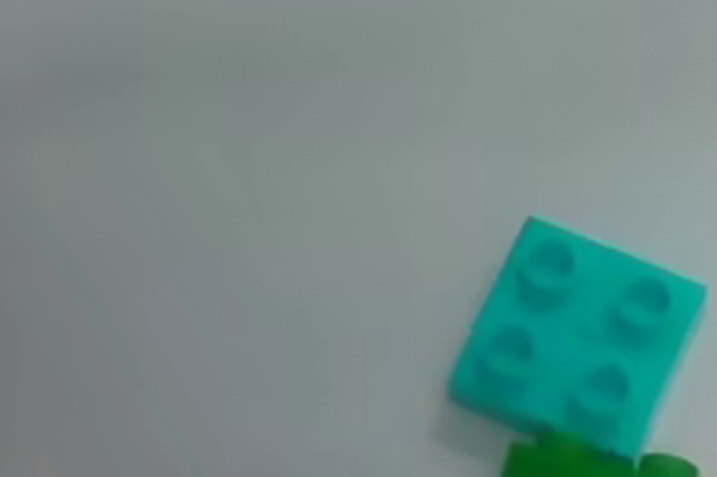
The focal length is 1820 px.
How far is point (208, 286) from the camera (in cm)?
29.8
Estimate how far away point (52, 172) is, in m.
0.31
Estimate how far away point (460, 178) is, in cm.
30.4
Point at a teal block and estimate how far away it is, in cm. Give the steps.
Position in the image: (580, 331)
Edges: (538, 431), (616, 249)
Span in the image = sqrt((616 - 538)**2 + (431 - 249)**2) = 198 px
Real span ~ 3.2 cm
Distance from the camera = focal length * real span / span in the image = 1820 * 3.2 / 198 = 29.4 cm
